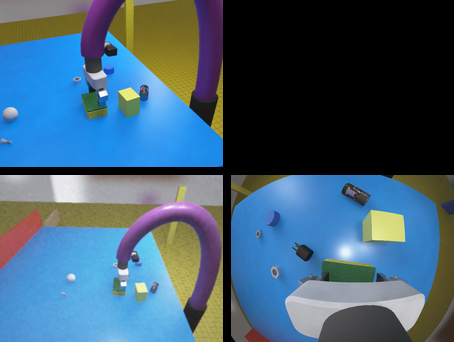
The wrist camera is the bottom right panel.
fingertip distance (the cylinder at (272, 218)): 25.2cm
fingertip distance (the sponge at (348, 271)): 1.8cm
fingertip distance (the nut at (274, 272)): 22.6cm
